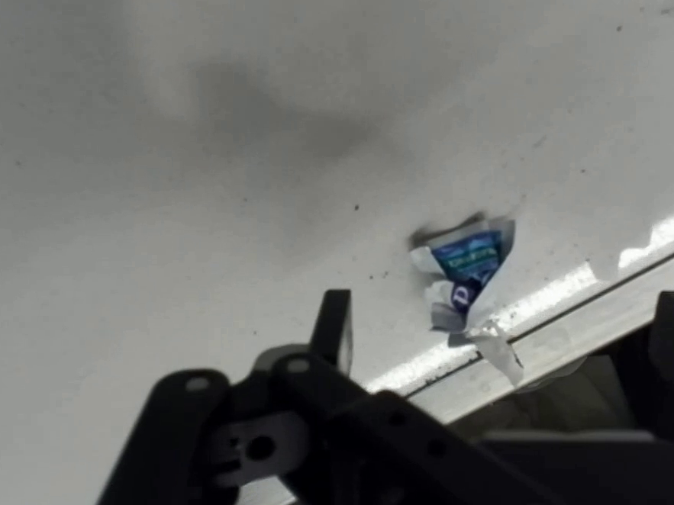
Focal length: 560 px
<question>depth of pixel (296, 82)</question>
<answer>Maybe 16.9 centimetres.</answer>
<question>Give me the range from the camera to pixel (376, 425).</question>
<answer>Around 9.0 centimetres.</answer>
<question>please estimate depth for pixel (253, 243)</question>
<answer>It's about 19.0 centimetres away.</answer>
